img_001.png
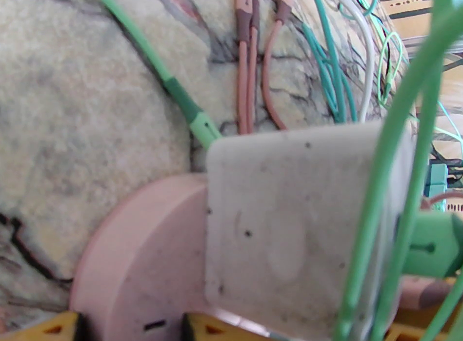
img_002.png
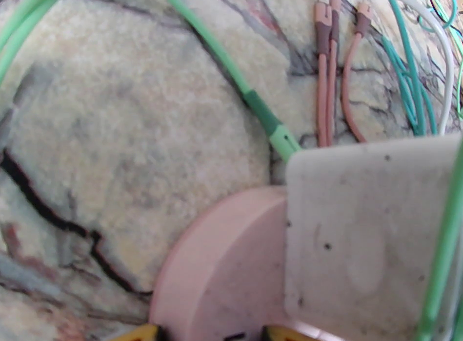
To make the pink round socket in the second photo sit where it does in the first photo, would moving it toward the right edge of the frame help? No.
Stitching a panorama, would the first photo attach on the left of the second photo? No.
